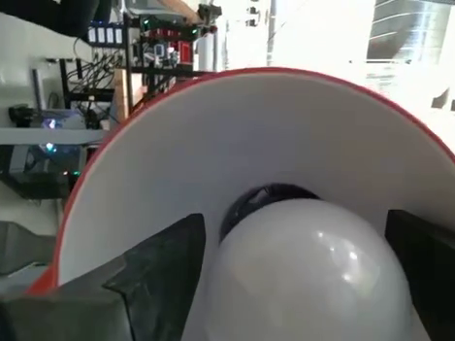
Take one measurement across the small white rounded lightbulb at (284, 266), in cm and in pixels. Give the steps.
Physical size ≈ 4.9 cm
Edge pixels: (213, 266), (401, 266)
Size in pixels = 401 - 213 = 188 px
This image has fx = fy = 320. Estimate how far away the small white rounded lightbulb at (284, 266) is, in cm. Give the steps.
Distance from the camera = focal length × physical size / size in pixels = 320 × 4.9 / 188 = 8.3 cm
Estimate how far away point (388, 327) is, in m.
0.072
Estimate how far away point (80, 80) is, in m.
2.570
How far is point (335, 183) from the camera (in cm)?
11.5
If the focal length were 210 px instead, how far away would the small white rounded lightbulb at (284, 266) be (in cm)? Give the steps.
Distance from the camera = focal length × physical size / size in pixels = 210 × 4.9 / 188 = 5.5 cm
